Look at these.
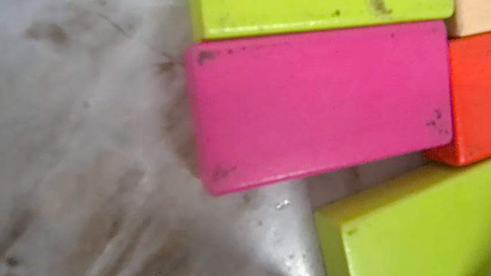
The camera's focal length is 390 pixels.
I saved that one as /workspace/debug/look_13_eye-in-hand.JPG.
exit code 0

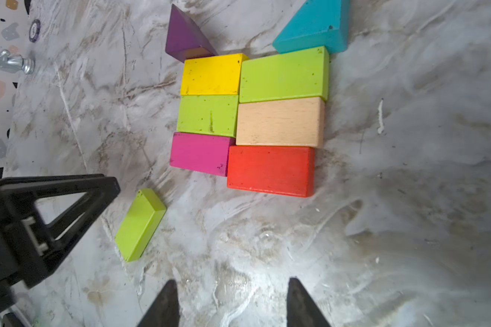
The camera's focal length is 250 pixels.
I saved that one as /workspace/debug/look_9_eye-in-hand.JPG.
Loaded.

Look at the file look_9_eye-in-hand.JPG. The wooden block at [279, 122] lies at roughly 16.7cm from the camera.
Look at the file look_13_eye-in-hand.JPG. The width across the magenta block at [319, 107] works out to 2.8cm.
